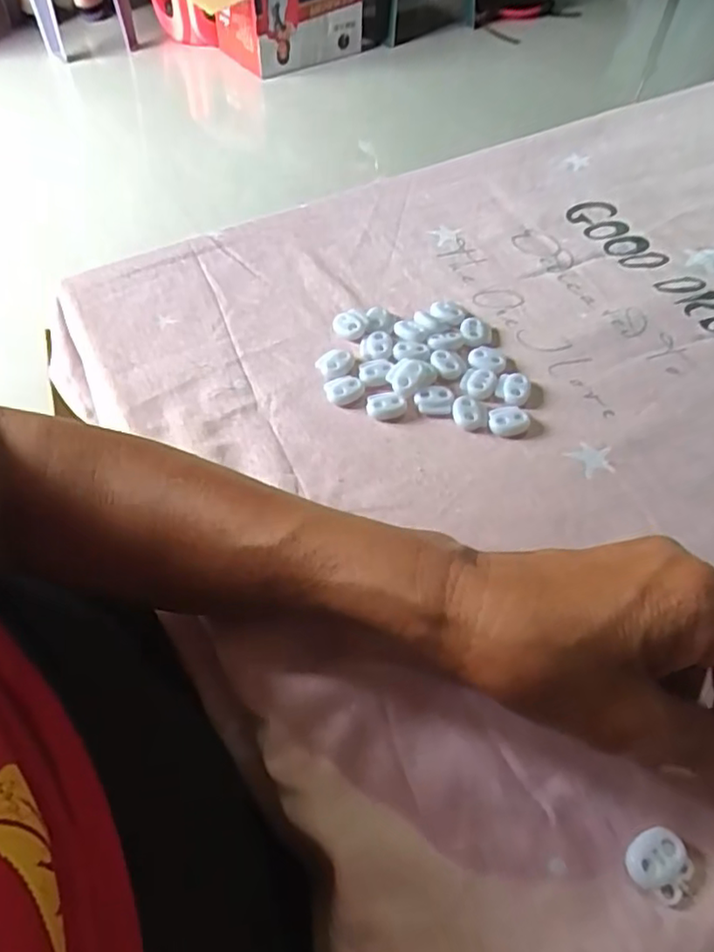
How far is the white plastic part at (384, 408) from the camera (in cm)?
35.1
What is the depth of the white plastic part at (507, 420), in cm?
34.5
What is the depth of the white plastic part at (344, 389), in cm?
35.7
